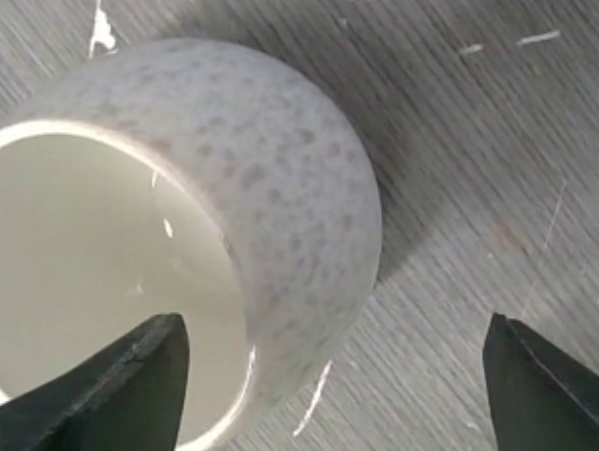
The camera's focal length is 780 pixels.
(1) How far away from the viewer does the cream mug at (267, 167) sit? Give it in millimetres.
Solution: 158
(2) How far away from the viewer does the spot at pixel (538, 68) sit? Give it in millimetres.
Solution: 199
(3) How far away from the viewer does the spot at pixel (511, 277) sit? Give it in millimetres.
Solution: 219
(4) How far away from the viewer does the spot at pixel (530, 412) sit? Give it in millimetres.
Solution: 113
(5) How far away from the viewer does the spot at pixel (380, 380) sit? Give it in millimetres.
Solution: 245
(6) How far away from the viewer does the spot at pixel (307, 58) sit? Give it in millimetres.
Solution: 220
